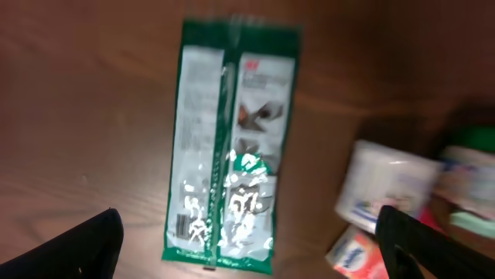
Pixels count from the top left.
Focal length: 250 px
Q: Tell me the distance from the viewpoint to the small barcode.
1) 0.31 m 2) 0.18 m
A: 1)
Q: For the packet, what's the left/right correction for the gripper?
1) left by 0.02 m 2) right by 0.02 m
A: 1)
Q: distance left right from fingers to the small barcode?
1) right by 0.08 m 2) left by 0.08 m
A: 2)
Q: To center the gripper on the green-and-white pack, go left or right?
1) right 2) left
A: 1)
